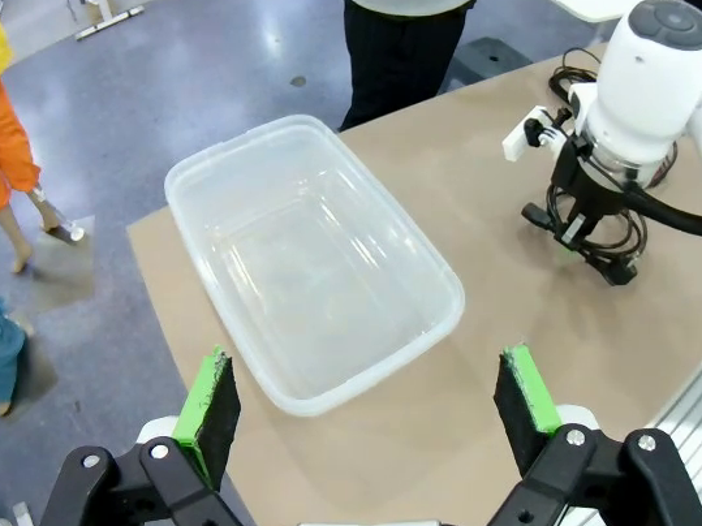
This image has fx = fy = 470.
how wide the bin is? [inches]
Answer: Approx. 8.5 inches
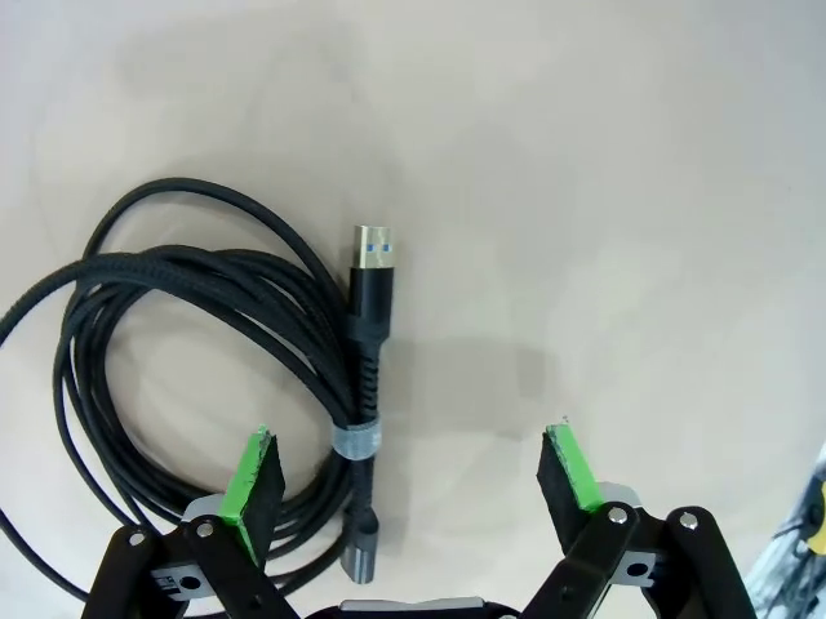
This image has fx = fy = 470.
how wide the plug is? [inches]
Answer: Approx. 0.5 inches
